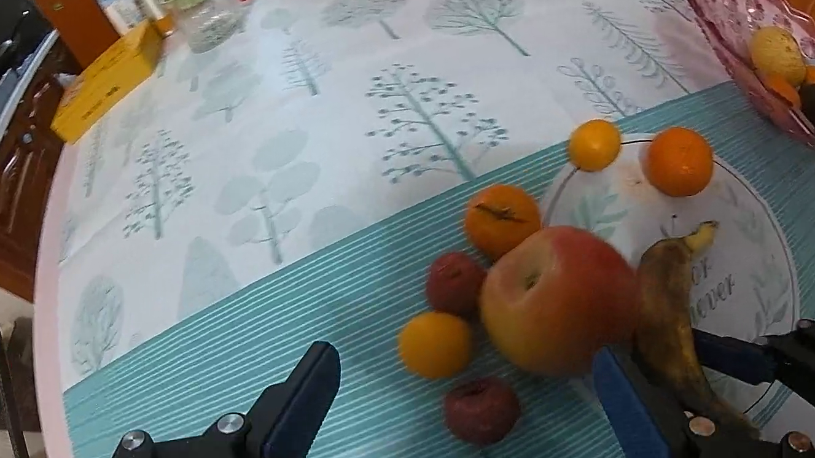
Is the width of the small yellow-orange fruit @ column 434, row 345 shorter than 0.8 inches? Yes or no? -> No
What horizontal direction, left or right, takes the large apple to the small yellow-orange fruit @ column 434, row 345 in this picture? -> Left
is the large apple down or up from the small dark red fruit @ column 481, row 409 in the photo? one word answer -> Up
